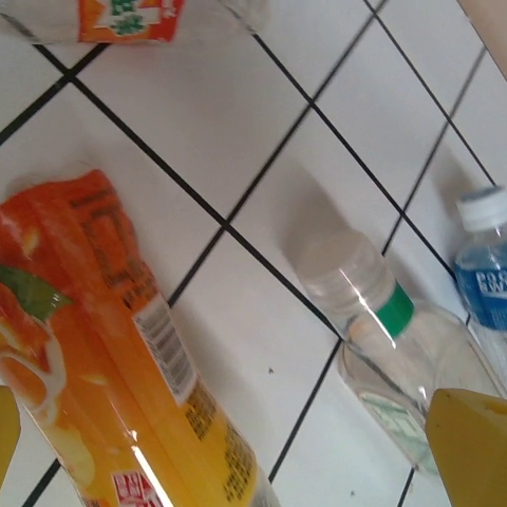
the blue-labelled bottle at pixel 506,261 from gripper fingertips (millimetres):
247
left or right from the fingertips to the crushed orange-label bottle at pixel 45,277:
left
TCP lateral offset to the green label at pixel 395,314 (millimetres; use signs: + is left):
-83
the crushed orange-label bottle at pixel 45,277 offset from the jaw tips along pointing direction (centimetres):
3
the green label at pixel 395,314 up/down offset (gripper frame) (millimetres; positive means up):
-41
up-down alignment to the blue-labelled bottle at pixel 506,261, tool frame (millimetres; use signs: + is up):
-46
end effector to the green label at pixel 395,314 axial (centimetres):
10
